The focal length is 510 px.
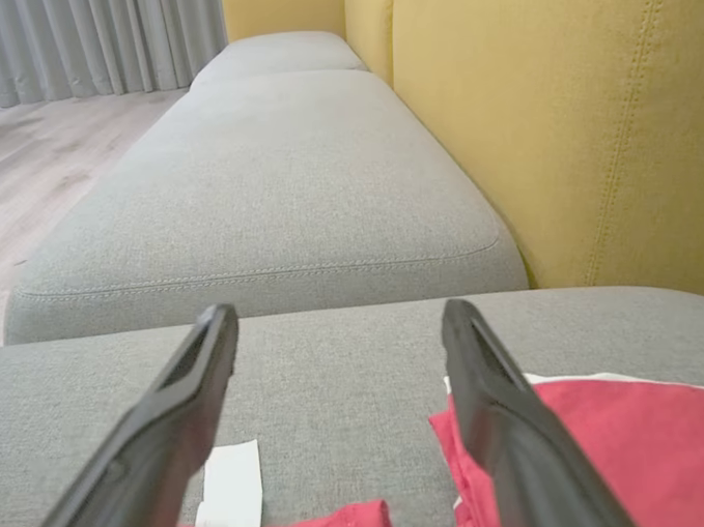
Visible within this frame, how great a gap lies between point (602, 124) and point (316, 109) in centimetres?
59.5

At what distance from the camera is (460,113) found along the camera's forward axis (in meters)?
0.787

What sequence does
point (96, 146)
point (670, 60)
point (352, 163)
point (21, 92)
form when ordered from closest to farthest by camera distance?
point (670, 60) < point (352, 163) < point (96, 146) < point (21, 92)

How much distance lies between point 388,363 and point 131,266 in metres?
0.316

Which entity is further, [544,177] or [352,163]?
[352,163]

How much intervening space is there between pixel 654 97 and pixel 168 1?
339.3cm

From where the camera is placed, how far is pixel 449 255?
51.9cm

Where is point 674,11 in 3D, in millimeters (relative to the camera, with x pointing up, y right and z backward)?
(187, 240, -386)

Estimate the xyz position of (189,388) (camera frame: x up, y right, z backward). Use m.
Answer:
(-0.021, -0.027, -0.082)

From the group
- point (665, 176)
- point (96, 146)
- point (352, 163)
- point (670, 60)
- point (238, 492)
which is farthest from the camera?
point (96, 146)

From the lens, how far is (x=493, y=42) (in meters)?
0.652

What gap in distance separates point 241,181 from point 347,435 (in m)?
0.438

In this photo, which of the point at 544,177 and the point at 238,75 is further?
the point at 238,75

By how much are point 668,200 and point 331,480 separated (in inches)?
15.38

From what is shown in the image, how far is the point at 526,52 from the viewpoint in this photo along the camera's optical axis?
0.556 metres

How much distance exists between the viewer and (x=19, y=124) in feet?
9.100

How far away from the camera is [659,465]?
0.631ft

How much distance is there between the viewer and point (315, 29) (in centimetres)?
246.7

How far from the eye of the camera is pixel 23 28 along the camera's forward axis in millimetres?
3113

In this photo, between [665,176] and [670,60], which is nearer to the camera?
[670,60]

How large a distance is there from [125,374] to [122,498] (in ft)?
0.902

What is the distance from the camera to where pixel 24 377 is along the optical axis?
31.5 centimetres

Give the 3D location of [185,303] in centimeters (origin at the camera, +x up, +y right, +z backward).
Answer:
(-3.9, -16.3, -49.1)
